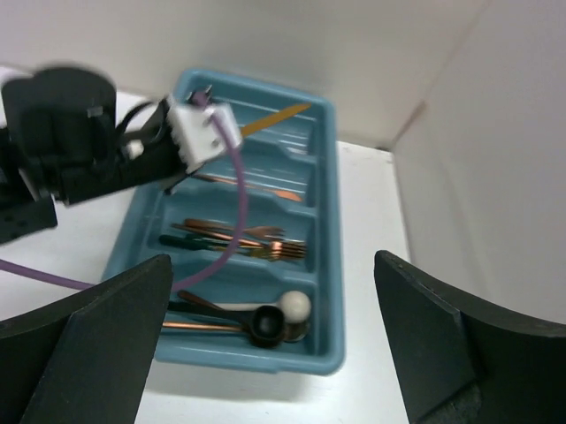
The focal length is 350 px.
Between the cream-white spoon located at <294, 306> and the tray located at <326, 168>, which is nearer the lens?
cream-white spoon
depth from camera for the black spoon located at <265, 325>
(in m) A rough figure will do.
0.47
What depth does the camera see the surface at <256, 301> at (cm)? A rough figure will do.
50
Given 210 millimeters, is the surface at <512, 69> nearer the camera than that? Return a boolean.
False
